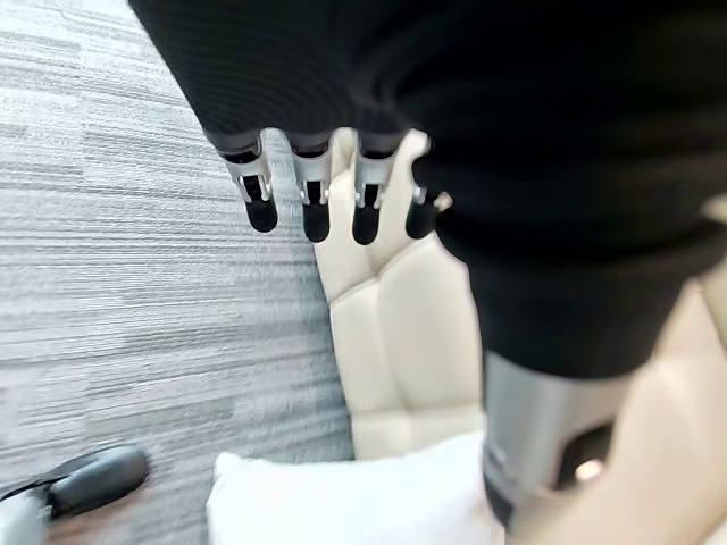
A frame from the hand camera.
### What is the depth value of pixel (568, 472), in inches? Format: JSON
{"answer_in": 3.2}

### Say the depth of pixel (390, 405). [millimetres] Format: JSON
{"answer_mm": 510}

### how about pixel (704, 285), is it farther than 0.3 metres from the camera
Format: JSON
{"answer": true}

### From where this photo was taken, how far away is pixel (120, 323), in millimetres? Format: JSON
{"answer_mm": 528}

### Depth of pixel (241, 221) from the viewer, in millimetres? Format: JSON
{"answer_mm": 668}

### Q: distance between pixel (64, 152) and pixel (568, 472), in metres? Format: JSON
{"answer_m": 0.764}

